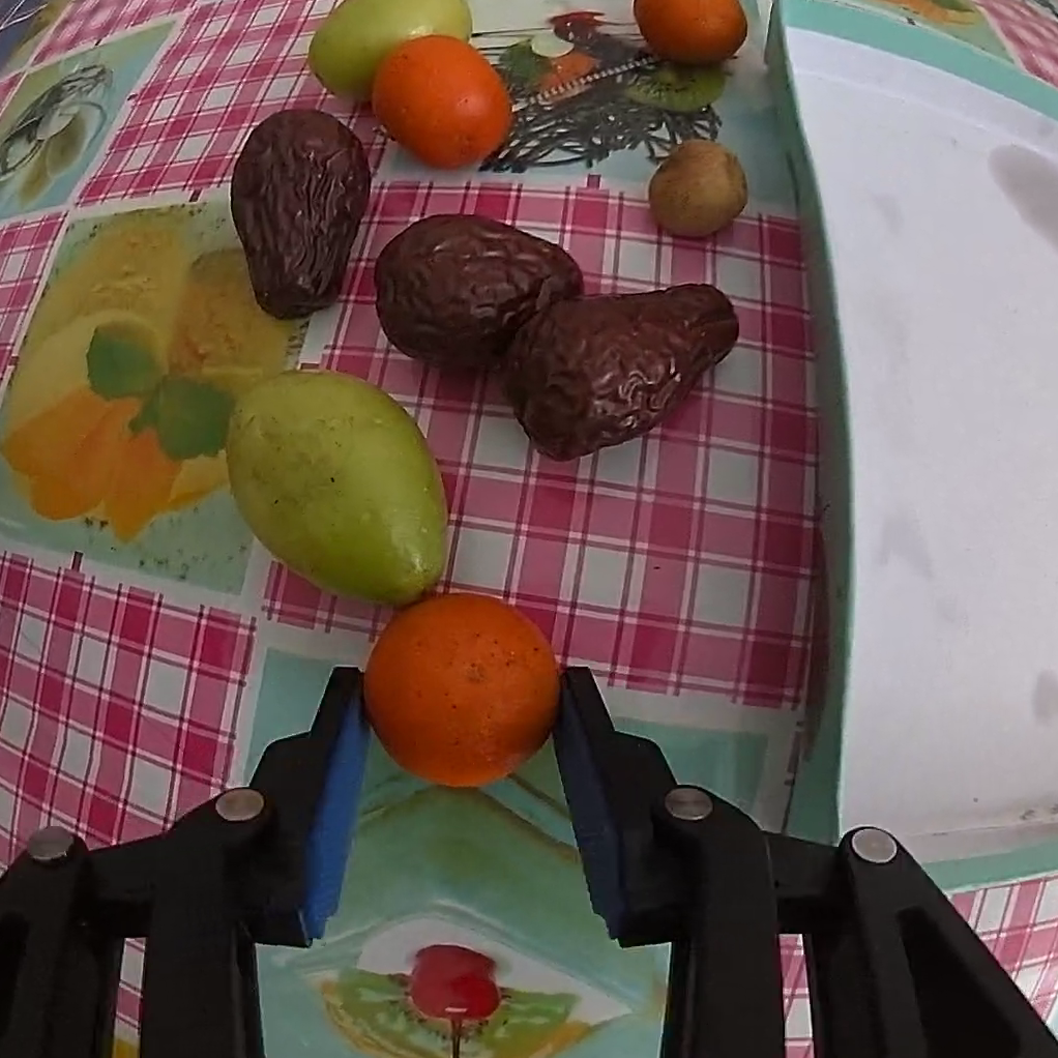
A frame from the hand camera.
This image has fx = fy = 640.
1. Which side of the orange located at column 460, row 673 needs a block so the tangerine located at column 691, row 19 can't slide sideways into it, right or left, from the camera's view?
right
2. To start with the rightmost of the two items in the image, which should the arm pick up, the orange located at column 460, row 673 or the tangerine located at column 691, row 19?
the tangerine
